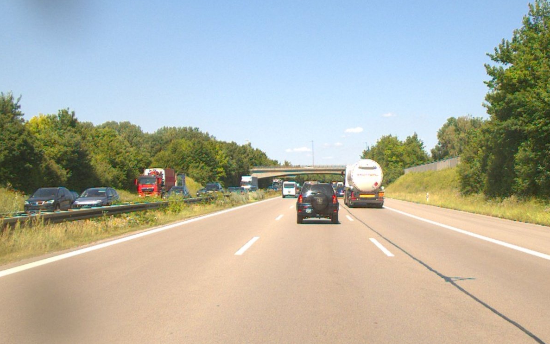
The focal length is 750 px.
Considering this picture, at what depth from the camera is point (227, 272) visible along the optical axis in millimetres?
13357

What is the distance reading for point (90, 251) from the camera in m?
18.0

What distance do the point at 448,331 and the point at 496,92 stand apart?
51252mm

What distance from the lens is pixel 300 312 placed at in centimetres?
907

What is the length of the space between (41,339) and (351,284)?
5324 mm

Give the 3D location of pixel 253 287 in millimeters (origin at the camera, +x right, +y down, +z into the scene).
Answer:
(-324, 1668, 11362)

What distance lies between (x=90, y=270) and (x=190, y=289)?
3.11m

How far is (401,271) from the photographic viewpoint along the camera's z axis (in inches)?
536

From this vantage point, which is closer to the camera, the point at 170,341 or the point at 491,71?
the point at 170,341

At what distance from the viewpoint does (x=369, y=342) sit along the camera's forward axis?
7.33 m

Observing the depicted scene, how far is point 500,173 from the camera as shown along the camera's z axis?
5673cm

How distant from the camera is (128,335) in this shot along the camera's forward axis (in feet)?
25.4

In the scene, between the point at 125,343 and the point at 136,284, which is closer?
the point at 125,343

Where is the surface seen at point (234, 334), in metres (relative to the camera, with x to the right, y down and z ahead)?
(-0.42, 1.60, 7.78)

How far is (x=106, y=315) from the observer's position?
29.4ft

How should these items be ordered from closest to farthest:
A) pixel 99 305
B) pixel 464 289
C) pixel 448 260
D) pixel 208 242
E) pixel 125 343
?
pixel 125 343 < pixel 99 305 < pixel 464 289 < pixel 448 260 < pixel 208 242

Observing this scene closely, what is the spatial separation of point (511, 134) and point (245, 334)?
163ft

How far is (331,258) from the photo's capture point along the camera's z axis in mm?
15946

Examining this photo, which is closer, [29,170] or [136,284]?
[136,284]

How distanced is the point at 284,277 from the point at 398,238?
1021cm

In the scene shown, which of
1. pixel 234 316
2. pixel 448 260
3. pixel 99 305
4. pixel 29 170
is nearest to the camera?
pixel 234 316

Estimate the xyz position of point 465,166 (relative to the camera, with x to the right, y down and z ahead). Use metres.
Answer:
(17.11, -0.49, 66.24)

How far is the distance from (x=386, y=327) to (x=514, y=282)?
14.8ft
